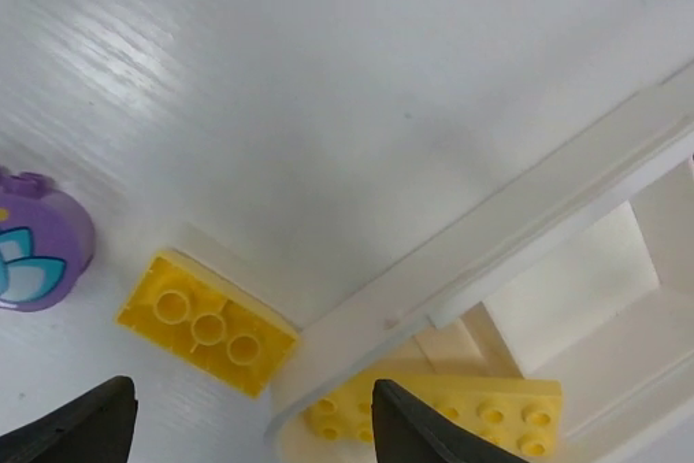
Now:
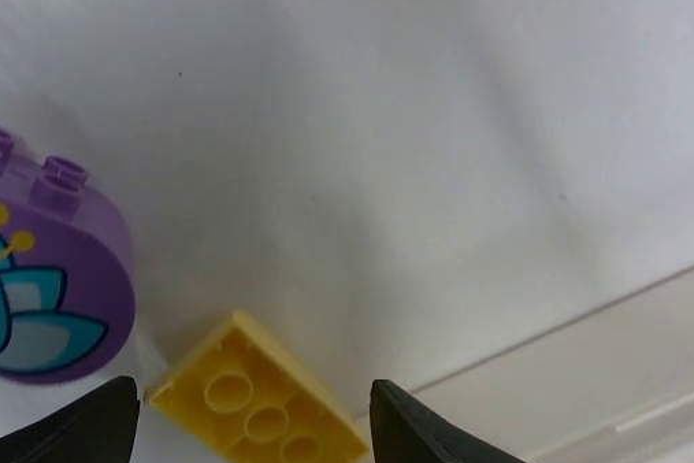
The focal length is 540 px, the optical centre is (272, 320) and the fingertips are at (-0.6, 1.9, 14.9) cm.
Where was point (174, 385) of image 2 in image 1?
[129, 306]
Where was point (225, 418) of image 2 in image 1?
[175, 328]
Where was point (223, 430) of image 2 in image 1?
[178, 339]
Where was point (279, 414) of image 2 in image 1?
[216, 319]
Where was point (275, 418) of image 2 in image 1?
[214, 323]
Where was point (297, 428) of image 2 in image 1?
[234, 329]
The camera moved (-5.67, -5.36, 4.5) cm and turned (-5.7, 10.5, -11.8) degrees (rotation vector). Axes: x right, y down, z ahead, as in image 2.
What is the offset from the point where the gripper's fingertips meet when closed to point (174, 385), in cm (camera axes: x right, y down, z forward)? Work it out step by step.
In image 1: (129, 306)
Lens distortion: small
Without the rotation = (129, 306) rotated by (5.7, -10.5, 11.8) degrees = (27, 207)
Parallax in y = 207 - 385 = -178 px
Pixels from centre = 207 - 320 = -113 px
Depth = (focal length * move down - pixels from centre * move ahead) / parallax = (540 * (-5.36) - (-113) * 4.5) / (-178) = (-2894.4 - (-508.5)) / (-178) = -2385.9 / (-178) = 13.4 cm
Right of the camera = (x - centre x) * depth / focal length = (174 - 272) * 13.4 / 540 = -2.4 cm
Down from the camera = (y - centre y) * depth / focal length = (385 - 320) * 13.4 / 540 = 1.6 cm
From the fingertips = (right, down, depth) - fingertips = (-2.4, 1.6, 13.4) - (-0.6, 1.9, 14.9) = (-1.8, -0.3, -1.5) cm
Between the fingers? maybe
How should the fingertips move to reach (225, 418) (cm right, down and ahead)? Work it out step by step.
In image 1: (175, 328)
Lens distortion: small
Without the rotation = (175, 328) rotated by (5.7, -10.5, 11.8) degrees = (74, 242)
Parallax in y = 242 - 418 = -176 px
Pixels from centre = 242 - 320 = -78 px
Depth = (focal length * move down - pixels from centre * move ahead) / parallax = (540 * (-5.36) - (-78) * 4.5) / (-176) = (-2894.4 - (-351)) / (-176) = -2543.4 / (-176) = 14.5 cm
Right of the camera = (x - centre x) * depth / focal length = (225 - 272) * 14.5 / 540 = -1.3 cm
Down from the camera = (y - centre y) * depth / focal length = (418 - 320) * 14.5 / 540 = 2.6 cm
From the fingertips = (right, down, depth) - fingertips = (-1.3, 2.6, 14.5) - (-0.6, 1.9, 14.9) = (-0.7, 0.7, -0.4) cm
Between the fingers? yes
